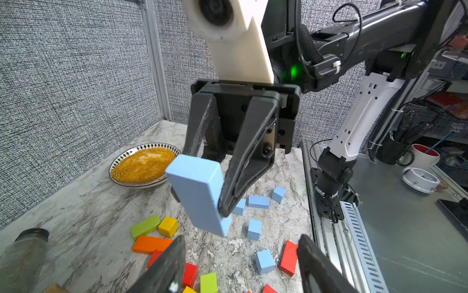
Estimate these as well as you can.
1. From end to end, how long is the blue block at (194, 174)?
Approx. 2.6 inches.
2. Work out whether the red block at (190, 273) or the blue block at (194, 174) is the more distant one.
The red block.
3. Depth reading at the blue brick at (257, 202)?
Approx. 18.1 inches.
